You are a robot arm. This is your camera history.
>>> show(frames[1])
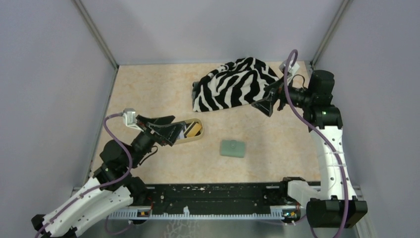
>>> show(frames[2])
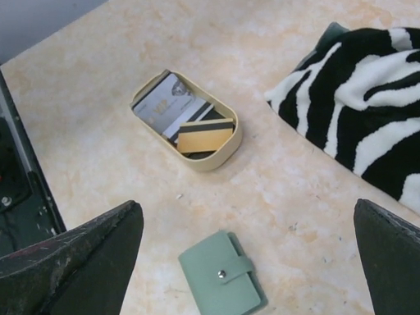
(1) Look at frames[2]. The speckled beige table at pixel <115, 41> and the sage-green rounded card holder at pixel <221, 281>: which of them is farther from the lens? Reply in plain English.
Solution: Of the pair the speckled beige table at pixel <115, 41> and the sage-green rounded card holder at pixel <221, 281>, the one farther out is the speckled beige table.
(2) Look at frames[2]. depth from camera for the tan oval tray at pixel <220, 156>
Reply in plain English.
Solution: The distance between the lens and the tan oval tray at pixel <220, 156> is 50.9 cm.
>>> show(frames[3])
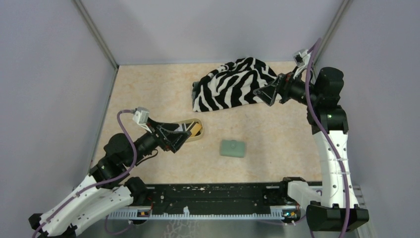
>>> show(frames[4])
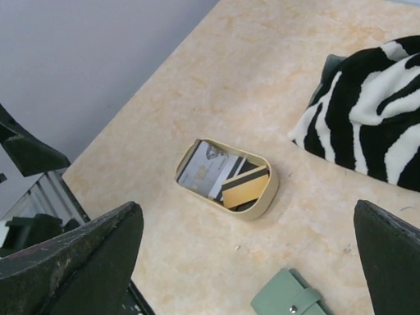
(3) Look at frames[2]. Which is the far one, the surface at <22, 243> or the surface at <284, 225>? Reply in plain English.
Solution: Of the surface at <22, 243> and the surface at <284, 225>, the more distant from the viewpoint is the surface at <22, 243>.
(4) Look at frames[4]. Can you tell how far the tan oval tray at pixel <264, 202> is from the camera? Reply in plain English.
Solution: As far as I can tell, the tan oval tray at pixel <264, 202> is 54.6 cm from the camera.
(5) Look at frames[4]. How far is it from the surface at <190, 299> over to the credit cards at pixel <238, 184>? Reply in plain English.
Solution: A string stretched from the surface at <190, 299> to the credit cards at pixel <238, 184> would measure 19.6 cm.
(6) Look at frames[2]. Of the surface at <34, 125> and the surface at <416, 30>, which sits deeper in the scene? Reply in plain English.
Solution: Ranking the surface at <34, 125> and the surface at <416, 30> by depth, the farther comes out as the surface at <34, 125>.
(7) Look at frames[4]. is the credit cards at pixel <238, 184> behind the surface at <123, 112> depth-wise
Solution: no
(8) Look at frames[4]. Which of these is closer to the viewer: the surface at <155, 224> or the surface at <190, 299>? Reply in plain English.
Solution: Weighing the surface at <155, 224> against the surface at <190, 299> for camera distance, the nearer is the surface at <190, 299>.
